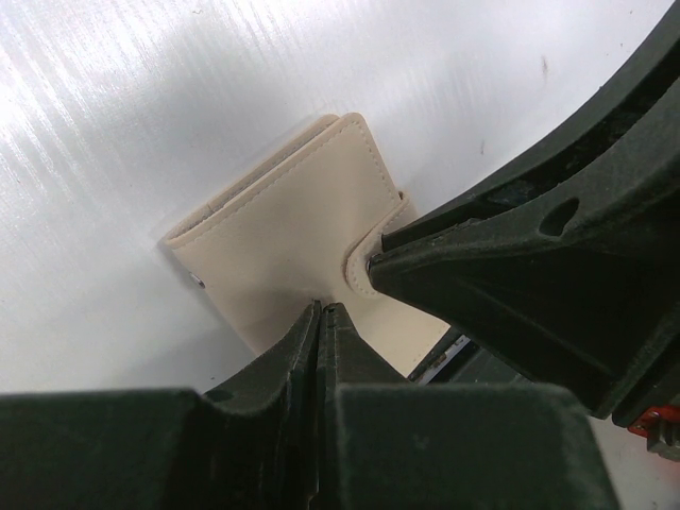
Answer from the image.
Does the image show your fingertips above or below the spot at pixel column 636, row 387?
above

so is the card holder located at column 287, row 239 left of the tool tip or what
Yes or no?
yes

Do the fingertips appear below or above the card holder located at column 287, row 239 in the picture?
below

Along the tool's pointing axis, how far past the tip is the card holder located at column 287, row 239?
1.4 centimetres

